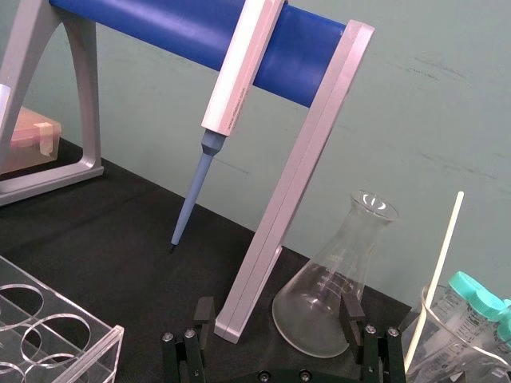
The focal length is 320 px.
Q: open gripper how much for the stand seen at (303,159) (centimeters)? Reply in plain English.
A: Around 2.2 centimeters across.
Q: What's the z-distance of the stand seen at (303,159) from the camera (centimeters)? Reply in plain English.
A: Roughly 24.5 centimeters.
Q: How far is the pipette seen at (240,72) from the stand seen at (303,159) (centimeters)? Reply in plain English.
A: It's about 8.0 centimeters.
